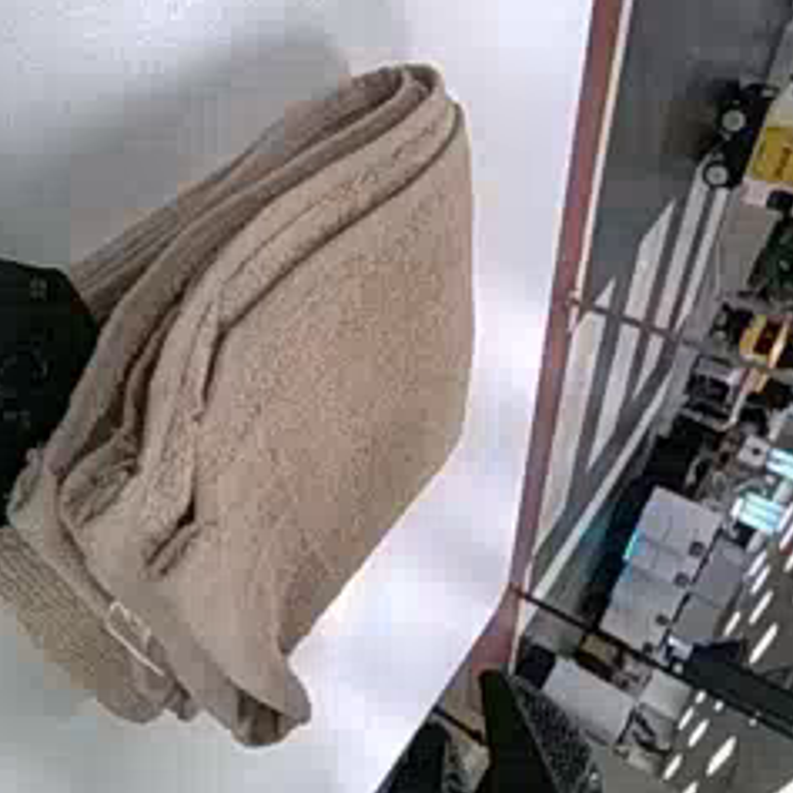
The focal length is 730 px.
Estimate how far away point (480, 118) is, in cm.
39.8
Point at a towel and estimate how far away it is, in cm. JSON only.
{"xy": [249, 443], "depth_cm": 23.1}
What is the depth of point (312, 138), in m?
0.239
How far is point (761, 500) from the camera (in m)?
7.056
